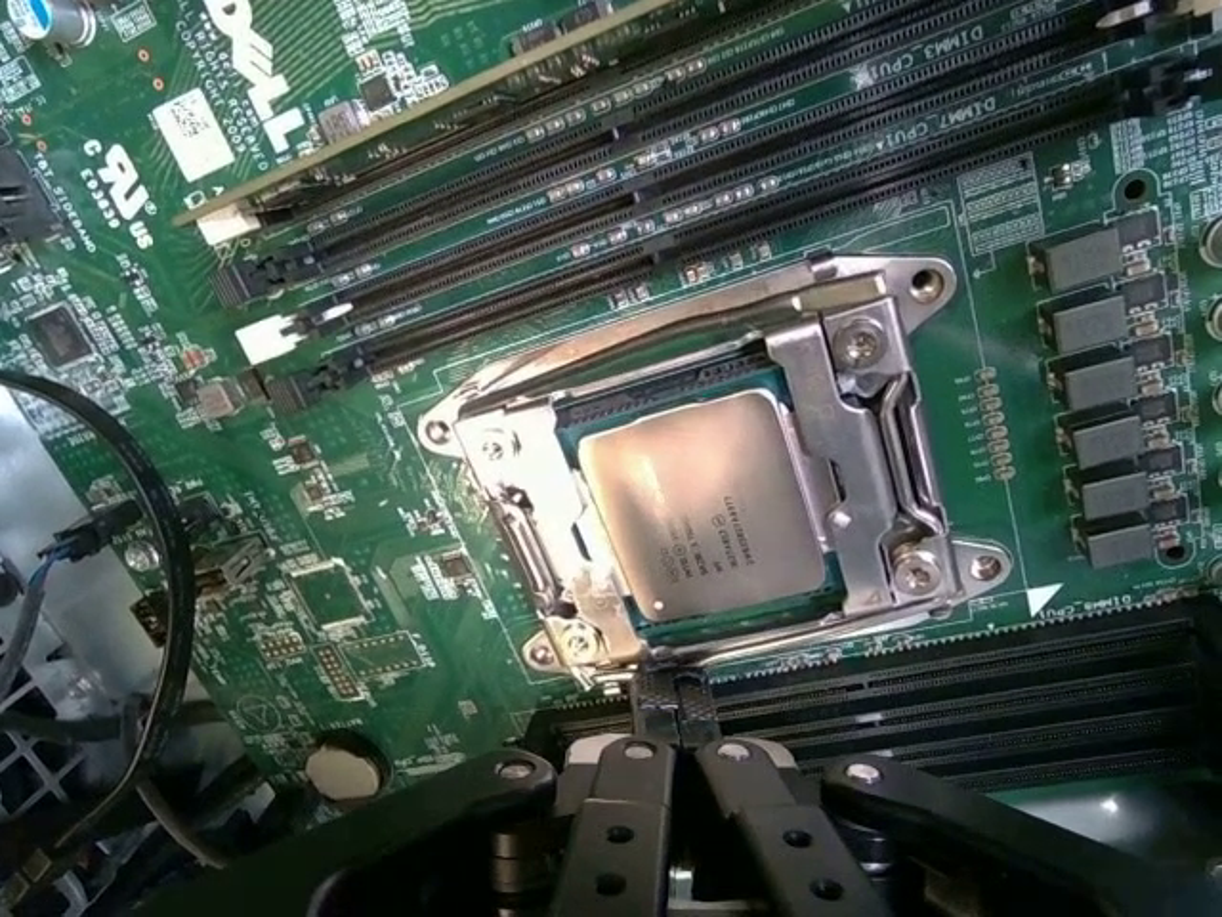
1. If a marble started at the green motherboard seen at (384, 575) and rolled straight toward the right edge of the photo, would it cross the photo's centre line?
Options: yes | no
yes
2. If you pull the green motherboard seen at (384, 575) toward the centre of the photo, on which side of it are you, left or right?
Options: right | left
right
